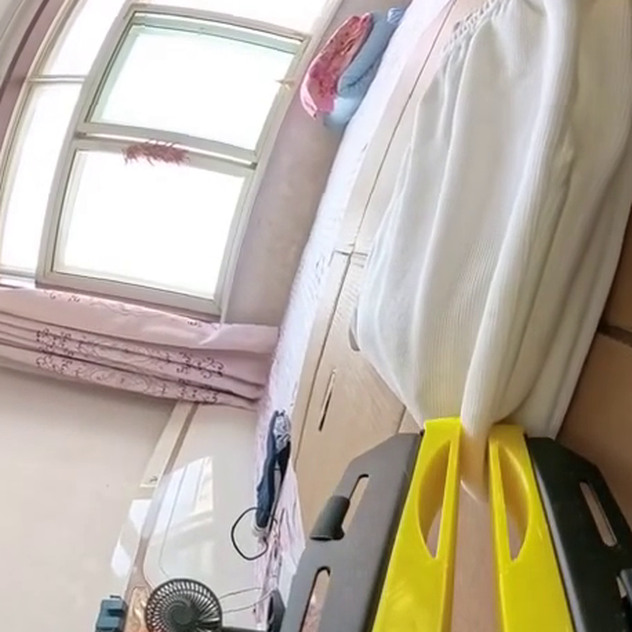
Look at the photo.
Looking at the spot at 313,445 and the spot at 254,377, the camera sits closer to the spot at 313,445.
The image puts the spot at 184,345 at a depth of 3.59 m.
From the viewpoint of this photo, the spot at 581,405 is 0.18 m away.
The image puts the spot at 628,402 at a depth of 0.15 m.
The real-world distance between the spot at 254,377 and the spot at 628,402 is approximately 3.63 m.
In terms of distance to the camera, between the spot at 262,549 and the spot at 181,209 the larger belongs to the spot at 181,209.
